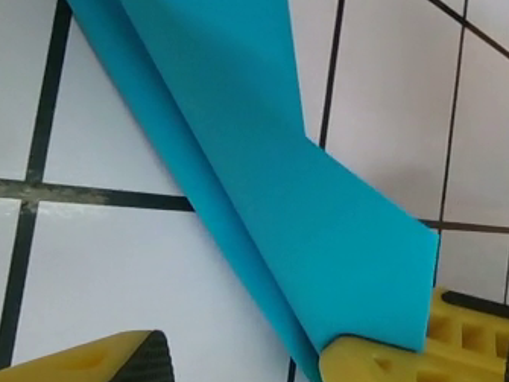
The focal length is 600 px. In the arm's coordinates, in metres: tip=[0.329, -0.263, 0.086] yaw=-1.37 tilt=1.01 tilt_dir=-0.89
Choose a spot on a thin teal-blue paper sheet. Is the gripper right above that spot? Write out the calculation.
Thin teal-blue paper sheet: at (192, 44)
Spot straight below the gripper: (68, 278)
Gap right in the image: about 0.031 m
Gap up in the image: about 0.056 m
Image right, in the arm's axes = (cos(yaw), sin(yaw)) = (cos(-1.37), sin(-1.37)) = (0.199, -0.980)
Image up, in the arm's axes = (-sin(yaw), cos(yaw)) = (0.980, 0.199)
Move = gap right * image right + gap up * image up = 0.031 * (0.199, -0.980) + 0.056 * (0.980, 0.199) = (0.061, -0.019) m
Target = tip + move = (0.329, -0.263) + (0.061, -0.019) = (0.390, -0.282) m
Distance to move = sqrt(0.061^2 + (-0.019)^2) = 0.064 m
Lined up (within 0.02 m)? 0.064 >= 0.02, so no
